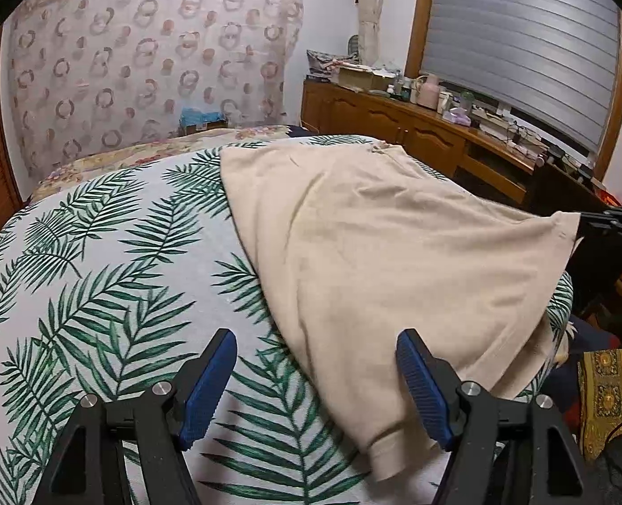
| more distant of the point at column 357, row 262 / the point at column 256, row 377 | point at column 357, row 262 |
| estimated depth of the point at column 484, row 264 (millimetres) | 158 |
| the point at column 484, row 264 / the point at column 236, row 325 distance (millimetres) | 165 |
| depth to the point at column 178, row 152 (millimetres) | 1065 |
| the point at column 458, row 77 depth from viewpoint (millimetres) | 1375 |
